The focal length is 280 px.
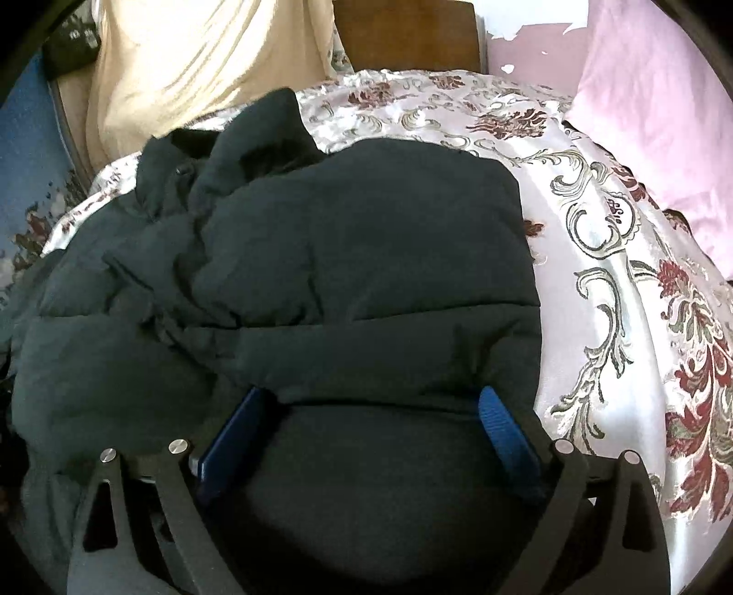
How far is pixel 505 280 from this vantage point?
0.115 metres

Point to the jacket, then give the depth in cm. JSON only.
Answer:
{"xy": [358, 238], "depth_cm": 12.4}

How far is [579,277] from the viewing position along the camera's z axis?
148mm

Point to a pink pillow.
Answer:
(650, 114)

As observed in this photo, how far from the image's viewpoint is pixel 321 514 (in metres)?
0.069

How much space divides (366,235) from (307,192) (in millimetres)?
44

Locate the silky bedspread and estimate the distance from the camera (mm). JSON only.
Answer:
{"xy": [595, 284], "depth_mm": 137}

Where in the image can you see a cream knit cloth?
[192,60]

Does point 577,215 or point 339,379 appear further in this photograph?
point 577,215

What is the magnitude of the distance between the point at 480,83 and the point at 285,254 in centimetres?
95.5

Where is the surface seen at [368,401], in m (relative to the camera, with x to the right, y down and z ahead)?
(0.000, 0.035, 0.102)

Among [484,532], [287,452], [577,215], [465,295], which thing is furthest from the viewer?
[577,215]

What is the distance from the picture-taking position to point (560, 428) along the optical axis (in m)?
0.099

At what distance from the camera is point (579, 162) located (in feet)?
0.645

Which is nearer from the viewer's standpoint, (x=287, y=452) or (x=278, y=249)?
(x=287, y=452)

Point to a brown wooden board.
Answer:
(403,32)

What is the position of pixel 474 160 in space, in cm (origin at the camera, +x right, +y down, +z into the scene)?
(7.1, -9.9, 16.0)

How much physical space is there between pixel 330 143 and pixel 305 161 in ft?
0.497

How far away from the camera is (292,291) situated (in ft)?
0.384

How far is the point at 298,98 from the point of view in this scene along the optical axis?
756 millimetres

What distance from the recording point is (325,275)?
0.389ft

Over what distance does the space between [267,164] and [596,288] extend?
10.25 inches
